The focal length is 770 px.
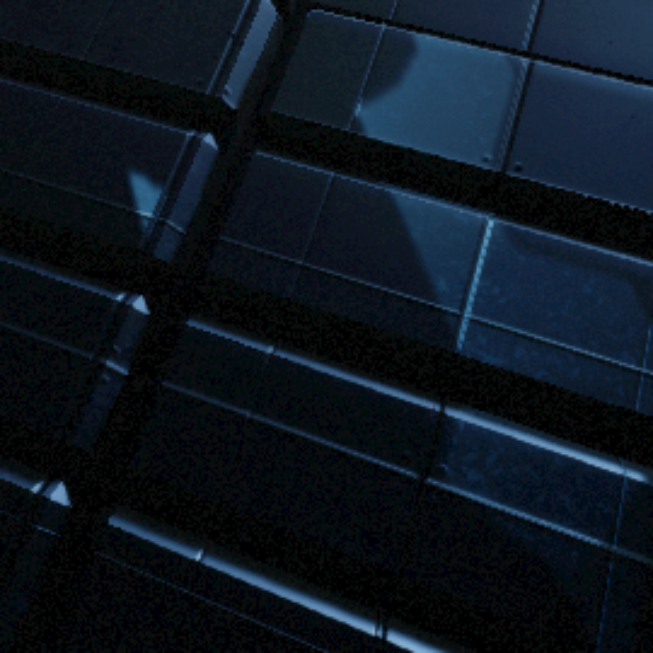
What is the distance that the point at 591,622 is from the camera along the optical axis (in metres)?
3.33

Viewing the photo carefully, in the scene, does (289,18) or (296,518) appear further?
(289,18)

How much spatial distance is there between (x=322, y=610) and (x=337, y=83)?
2.48 metres

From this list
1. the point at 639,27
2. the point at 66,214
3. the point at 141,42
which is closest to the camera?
the point at 66,214

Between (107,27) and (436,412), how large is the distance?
8.68ft

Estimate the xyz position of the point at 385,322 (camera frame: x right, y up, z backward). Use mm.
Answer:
(239, 33, -3619)

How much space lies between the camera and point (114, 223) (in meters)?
3.67

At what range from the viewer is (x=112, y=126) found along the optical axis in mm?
3821

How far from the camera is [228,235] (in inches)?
145

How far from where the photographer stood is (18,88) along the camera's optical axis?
12.6 ft

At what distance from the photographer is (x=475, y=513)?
3.41 meters

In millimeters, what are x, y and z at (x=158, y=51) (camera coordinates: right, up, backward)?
(-916, 1495, -3975)

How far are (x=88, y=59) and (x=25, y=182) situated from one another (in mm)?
804

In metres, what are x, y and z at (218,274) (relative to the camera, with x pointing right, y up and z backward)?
(-0.52, 0.25, -3.63)

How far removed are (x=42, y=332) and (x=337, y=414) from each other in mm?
1397

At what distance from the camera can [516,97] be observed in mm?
4015

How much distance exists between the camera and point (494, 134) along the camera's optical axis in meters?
3.95

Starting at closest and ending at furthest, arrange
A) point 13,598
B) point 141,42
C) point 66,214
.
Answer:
point 13,598 → point 66,214 → point 141,42

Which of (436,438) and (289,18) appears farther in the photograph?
(289,18)

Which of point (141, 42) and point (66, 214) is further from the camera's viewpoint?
point (141, 42)

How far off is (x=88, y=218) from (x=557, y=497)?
240 centimetres

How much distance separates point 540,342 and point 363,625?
4.60ft

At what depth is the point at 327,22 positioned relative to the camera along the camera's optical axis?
4.09m
